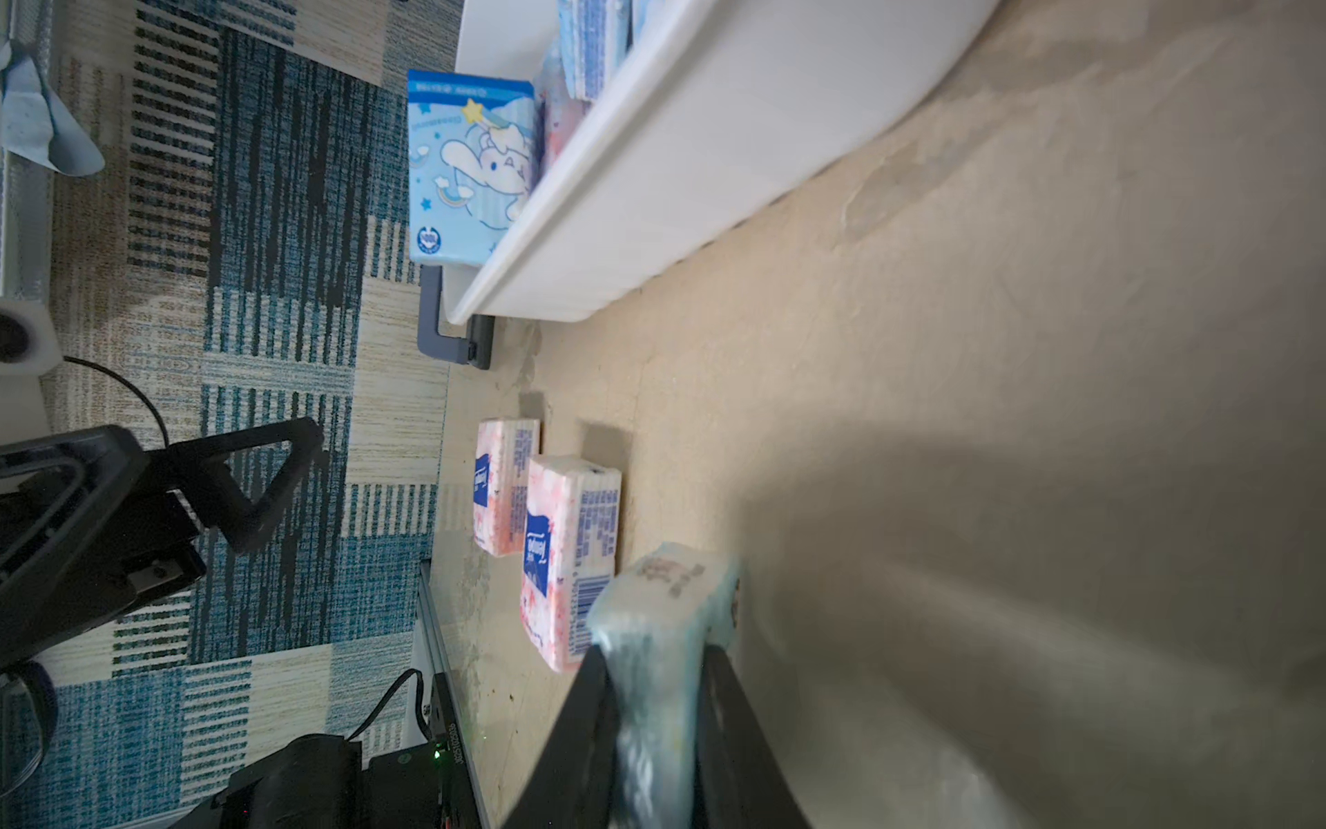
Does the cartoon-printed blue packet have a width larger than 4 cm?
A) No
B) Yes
B)
